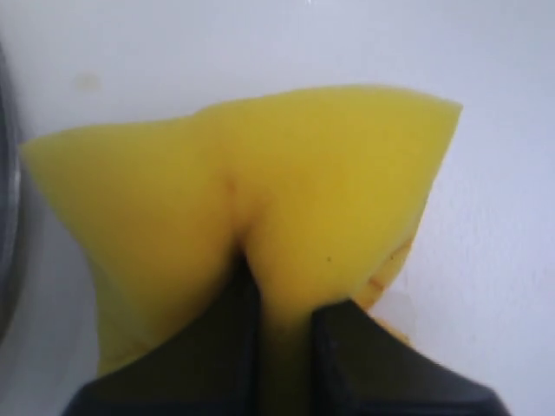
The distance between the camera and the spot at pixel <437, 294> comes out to 14.6 cm.
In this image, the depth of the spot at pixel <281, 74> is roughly 15.1 cm.
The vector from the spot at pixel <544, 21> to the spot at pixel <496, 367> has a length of 12.1 cm.
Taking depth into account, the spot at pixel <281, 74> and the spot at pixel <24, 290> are 11.5 cm apart.
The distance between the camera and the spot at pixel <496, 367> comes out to 14.4 cm.
